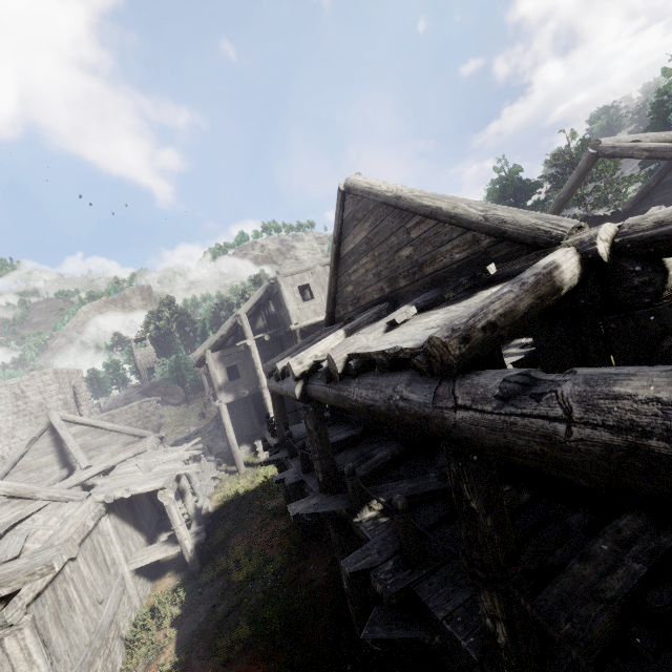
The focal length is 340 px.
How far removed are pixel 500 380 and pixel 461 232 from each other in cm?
339

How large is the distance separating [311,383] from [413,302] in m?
2.39

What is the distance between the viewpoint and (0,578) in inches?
139

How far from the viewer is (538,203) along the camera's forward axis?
28.2 meters

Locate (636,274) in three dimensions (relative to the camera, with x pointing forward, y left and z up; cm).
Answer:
(324, -290, 59)

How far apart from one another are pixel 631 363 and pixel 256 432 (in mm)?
22530

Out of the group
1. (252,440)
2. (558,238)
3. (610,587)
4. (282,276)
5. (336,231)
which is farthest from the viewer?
(252,440)

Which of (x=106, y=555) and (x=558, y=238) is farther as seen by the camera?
(x=106, y=555)

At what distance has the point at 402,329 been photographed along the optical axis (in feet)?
15.4

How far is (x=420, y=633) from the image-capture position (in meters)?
3.48

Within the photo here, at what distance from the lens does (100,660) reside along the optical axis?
916 cm

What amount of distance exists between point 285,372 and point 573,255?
6.48 meters

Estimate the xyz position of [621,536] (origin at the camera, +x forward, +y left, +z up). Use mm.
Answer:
(3338, -2832, -1987)

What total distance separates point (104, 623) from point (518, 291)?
45.7ft

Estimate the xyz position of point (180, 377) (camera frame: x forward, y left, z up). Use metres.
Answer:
(48.56, 22.54, -5.99)

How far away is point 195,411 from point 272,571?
33601mm

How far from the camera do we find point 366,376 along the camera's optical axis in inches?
169

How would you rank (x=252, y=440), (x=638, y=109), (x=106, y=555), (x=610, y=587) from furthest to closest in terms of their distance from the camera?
(x=638, y=109) > (x=252, y=440) > (x=106, y=555) > (x=610, y=587)

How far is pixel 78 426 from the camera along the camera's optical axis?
19.4 m

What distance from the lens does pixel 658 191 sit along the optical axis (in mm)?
13461

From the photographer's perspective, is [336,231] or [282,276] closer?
[336,231]

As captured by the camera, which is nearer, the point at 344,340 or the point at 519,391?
the point at 519,391

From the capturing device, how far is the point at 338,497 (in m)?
6.10
